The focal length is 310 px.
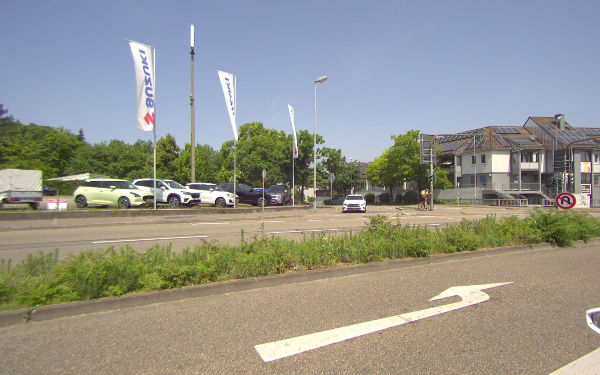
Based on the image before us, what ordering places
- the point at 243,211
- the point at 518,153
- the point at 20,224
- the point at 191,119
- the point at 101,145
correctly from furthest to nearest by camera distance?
the point at 101,145, the point at 518,153, the point at 191,119, the point at 243,211, the point at 20,224

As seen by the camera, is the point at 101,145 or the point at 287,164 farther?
the point at 101,145

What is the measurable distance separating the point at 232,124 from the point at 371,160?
44825 millimetres

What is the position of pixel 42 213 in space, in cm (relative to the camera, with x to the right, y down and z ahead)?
(-1041, 90, 1235)

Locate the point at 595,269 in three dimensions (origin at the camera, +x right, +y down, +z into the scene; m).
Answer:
(5.92, 1.54, 6.22)

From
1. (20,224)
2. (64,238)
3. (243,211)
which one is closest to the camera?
(64,238)

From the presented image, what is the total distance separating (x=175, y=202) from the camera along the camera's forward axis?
16742mm

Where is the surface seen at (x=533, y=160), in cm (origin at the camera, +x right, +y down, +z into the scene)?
(3277, -405, 4359)

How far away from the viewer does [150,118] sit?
1515 cm

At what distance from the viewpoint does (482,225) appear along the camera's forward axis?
8.37 meters

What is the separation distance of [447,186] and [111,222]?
48.5 m

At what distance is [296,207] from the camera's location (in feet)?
80.1

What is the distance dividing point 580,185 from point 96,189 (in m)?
56.8

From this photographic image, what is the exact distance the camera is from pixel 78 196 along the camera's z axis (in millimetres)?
15510

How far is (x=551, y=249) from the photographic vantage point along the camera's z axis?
8129 mm

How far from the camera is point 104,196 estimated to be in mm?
15345

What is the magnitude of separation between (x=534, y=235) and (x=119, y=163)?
230ft

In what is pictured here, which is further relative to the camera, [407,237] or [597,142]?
[597,142]

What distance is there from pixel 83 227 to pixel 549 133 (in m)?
55.3

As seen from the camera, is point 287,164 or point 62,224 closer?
point 62,224

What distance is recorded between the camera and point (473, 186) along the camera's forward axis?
4481cm

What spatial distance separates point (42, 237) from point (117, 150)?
216 ft

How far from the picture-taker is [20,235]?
8676 millimetres
